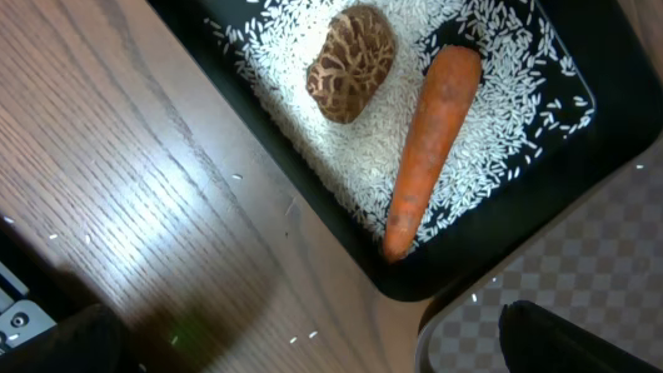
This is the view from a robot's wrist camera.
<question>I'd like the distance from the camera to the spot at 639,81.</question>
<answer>Approximately 0.23 m.</answer>
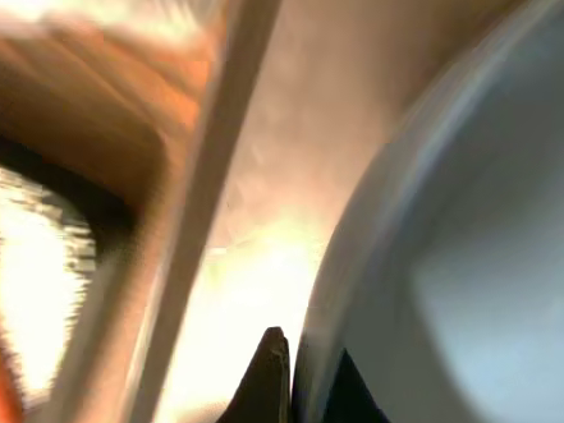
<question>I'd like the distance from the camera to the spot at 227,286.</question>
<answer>Approximately 0.19 m.</answer>
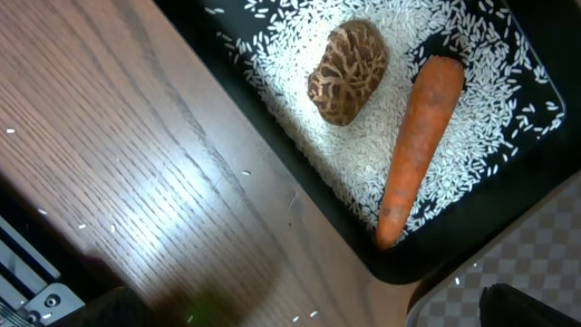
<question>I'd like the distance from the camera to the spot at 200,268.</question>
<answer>Approximately 0.28 m.</answer>
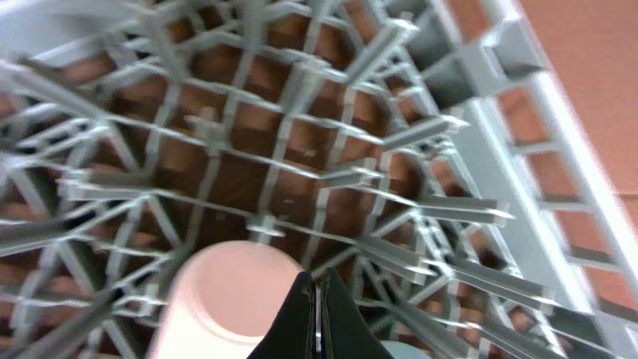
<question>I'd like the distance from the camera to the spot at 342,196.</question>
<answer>Approximately 0.23 m.</answer>
